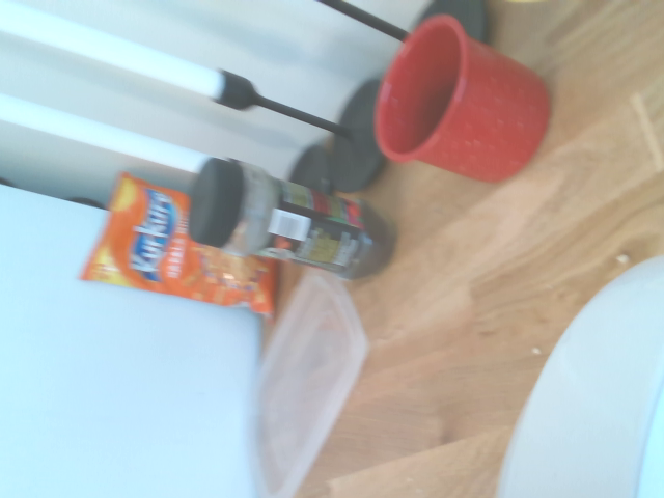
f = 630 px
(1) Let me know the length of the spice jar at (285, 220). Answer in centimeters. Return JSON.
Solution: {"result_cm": 16.5}
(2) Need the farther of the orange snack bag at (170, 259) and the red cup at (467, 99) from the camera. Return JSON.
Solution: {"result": "orange snack bag"}
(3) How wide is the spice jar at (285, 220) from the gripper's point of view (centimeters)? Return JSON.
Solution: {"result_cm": 5.7}
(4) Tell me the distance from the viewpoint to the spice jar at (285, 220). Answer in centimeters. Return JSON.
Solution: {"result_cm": 46.0}
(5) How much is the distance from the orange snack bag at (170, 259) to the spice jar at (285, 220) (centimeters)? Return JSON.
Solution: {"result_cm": 26.0}
